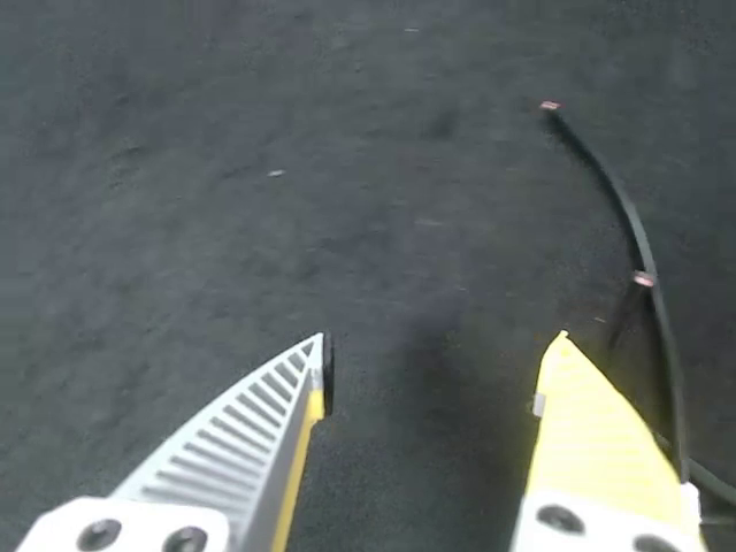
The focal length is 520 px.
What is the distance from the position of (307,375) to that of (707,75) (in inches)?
6.41

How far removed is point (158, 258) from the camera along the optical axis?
0.565 feet

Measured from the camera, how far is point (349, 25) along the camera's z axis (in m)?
0.174

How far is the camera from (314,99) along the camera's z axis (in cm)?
17.3

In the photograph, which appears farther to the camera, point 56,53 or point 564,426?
point 56,53

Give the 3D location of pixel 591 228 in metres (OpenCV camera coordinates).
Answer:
(0.076, -0.013, 0.170)

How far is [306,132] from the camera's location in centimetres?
17.3

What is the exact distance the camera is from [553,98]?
0.562ft

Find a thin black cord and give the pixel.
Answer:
(627,212)

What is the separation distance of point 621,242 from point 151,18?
171 millimetres

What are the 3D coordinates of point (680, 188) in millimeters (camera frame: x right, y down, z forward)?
(105, -26, 170)

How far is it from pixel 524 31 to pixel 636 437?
0.439 feet

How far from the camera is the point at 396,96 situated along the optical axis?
6.79 inches

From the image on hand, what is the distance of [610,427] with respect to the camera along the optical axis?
3.78 inches

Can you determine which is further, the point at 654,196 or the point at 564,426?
the point at 654,196

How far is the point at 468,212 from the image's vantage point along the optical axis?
6.72 inches

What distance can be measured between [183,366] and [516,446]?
0.110m

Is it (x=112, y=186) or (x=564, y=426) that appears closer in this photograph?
(x=564, y=426)
